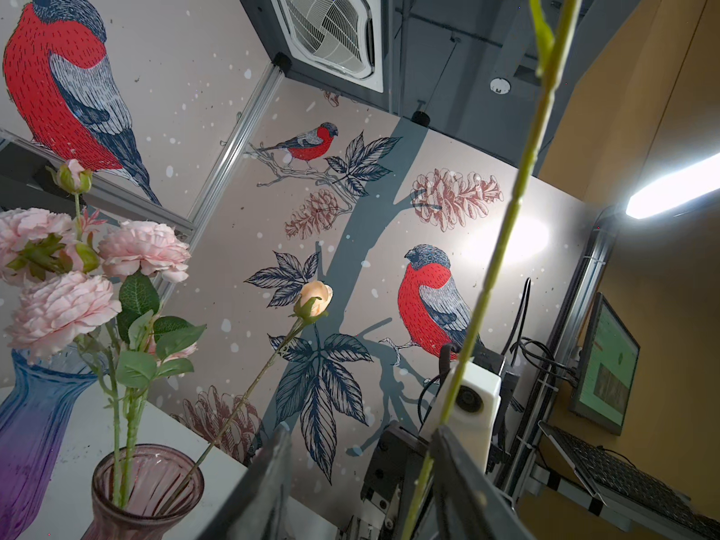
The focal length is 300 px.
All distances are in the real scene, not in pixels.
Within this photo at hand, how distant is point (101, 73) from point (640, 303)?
51.24 inches

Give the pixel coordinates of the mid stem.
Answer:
(514, 206)

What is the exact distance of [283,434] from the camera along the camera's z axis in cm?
8.8

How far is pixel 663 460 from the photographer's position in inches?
29.03

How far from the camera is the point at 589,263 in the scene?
746 millimetres

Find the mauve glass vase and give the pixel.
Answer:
(145, 482)

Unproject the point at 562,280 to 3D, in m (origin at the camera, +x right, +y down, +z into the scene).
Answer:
(0.518, 0.024, 0.776)

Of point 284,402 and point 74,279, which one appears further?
point 284,402

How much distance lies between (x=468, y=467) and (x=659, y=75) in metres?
1.381

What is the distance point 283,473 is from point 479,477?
50mm

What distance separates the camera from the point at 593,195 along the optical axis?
889mm

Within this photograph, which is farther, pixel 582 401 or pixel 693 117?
pixel 693 117

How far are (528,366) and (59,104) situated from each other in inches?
42.62

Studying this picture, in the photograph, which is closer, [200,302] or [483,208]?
[483,208]

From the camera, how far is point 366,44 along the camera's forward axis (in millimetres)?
2228

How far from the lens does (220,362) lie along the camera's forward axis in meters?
0.832

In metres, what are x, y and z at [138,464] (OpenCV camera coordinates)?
(-0.227, 0.186, 0.315)

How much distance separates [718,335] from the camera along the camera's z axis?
76.5 centimetres

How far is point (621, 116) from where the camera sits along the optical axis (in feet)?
3.021
